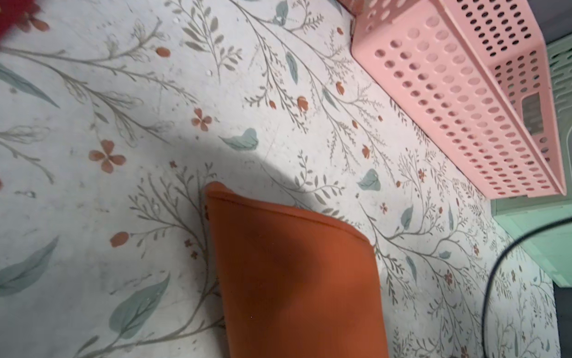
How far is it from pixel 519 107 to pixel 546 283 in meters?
0.31

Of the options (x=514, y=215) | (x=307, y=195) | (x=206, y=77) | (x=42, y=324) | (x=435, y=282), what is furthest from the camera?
(x=514, y=215)

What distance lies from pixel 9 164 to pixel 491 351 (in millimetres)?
476

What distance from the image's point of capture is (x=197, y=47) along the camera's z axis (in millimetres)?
188

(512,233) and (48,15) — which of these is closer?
(48,15)

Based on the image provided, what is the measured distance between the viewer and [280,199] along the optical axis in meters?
0.20

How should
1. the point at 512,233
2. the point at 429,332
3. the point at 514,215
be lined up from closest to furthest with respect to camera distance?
the point at 429,332, the point at 514,215, the point at 512,233

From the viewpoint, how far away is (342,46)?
292 mm

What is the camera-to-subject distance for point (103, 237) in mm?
132

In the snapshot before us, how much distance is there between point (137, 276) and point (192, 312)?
0.03 m

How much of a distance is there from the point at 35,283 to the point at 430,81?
0.32 m

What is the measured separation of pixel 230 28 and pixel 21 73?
0.394 feet

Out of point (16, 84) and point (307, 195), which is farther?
point (307, 195)

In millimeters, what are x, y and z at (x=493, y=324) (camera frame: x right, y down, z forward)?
(259, 171, 387)

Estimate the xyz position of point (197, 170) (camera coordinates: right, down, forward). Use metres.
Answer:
(-0.049, -0.004, 0.169)

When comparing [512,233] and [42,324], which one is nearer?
[42,324]

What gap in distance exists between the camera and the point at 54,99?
132 mm

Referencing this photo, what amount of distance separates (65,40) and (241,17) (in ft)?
0.37

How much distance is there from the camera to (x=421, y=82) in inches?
11.86

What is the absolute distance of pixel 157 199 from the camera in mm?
151

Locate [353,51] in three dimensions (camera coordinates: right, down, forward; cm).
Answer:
(6.0, -10.6, 29.3)

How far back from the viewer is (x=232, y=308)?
5.59 inches

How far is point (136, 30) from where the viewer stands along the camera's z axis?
0.17 metres
